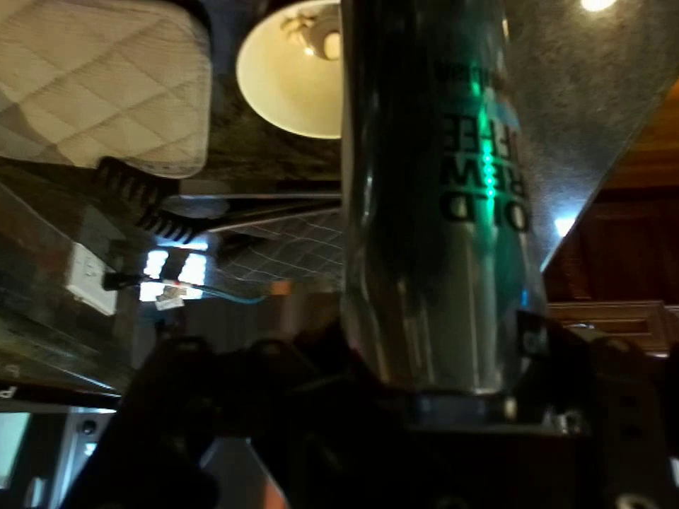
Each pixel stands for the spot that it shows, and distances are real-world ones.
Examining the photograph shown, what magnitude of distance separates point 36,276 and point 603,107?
0.58 metres

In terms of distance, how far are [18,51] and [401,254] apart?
0.38m

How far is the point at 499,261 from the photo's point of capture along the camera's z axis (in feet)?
0.39

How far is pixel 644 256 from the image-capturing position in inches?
71.51

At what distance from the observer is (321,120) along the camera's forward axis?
0.36 m

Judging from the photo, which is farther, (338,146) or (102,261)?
(102,261)

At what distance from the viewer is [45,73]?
1.266ft

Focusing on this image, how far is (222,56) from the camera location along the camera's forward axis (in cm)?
37.9

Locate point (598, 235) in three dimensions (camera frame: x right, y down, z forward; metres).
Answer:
(0.918, -0.069, 1.885)

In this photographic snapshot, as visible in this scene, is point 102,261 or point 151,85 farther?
point 102,261

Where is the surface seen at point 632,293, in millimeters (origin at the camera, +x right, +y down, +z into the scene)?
(950, 125, 1730)

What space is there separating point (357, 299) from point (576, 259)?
188.5 cm

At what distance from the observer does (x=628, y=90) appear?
42.1 cm

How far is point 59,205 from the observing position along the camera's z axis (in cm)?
56.6

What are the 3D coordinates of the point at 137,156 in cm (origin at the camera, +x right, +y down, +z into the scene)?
(-19.1, -9.3, 48.4)

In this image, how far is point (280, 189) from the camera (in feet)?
1.58

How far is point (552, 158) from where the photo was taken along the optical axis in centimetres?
50.1

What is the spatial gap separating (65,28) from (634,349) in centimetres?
38.4

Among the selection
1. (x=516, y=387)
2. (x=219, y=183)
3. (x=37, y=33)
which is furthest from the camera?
(x=219, y=183)

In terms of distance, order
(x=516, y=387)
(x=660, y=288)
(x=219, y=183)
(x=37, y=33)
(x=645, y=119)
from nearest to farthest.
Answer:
(x=516, y=387), (x=37, y=33), (x=645, y=119), (x=219, y=183), (x=660, y=288)

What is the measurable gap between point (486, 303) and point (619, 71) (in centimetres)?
37.1

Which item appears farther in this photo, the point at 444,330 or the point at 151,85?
the point at 151,85

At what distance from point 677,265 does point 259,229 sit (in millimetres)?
1717
